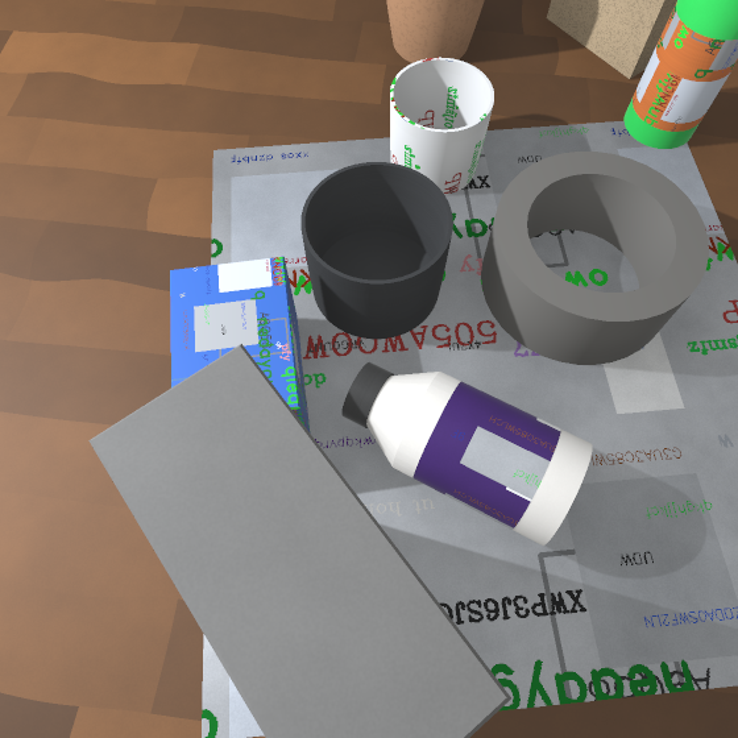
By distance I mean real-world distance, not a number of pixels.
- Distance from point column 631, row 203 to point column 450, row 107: 130 millimetres
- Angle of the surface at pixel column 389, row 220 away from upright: 2 degrees
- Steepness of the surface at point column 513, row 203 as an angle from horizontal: 0 degrees
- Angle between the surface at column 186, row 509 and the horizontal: 0 degrees
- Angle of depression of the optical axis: 65 degrees
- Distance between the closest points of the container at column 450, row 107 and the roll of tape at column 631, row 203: 37 millimetres
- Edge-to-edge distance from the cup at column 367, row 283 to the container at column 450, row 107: 32 millimetres
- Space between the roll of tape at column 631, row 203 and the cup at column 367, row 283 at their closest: 24 millimetres
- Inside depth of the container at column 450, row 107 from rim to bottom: 49 millimetres
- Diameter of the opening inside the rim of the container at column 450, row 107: 56 millimetres
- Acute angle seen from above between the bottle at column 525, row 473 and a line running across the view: 29 degrees
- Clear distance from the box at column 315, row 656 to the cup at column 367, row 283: 96 millimetres
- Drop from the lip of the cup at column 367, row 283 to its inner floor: 54 millimetres
